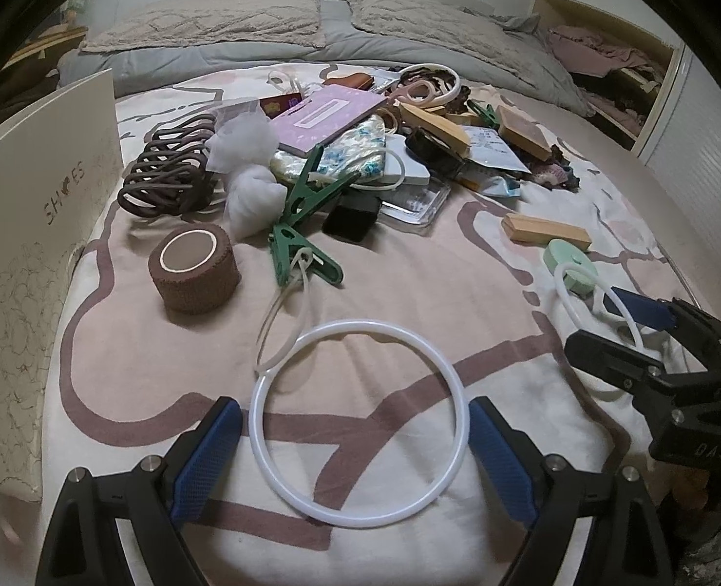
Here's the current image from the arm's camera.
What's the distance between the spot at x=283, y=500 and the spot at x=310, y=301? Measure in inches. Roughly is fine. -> Roughly 3 in
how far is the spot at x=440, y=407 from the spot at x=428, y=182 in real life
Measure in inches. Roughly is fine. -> Roughly 6 in
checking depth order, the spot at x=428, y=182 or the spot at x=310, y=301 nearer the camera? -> The spot at x=310, y=301
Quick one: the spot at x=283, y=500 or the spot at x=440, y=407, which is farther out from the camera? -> The spot at x=440, y=407
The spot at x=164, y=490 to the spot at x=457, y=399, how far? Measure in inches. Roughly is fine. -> Roughly 4 in
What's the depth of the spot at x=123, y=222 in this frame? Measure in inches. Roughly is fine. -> Roughly 6 in
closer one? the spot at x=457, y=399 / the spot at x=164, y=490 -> The spot at x=164, y=490
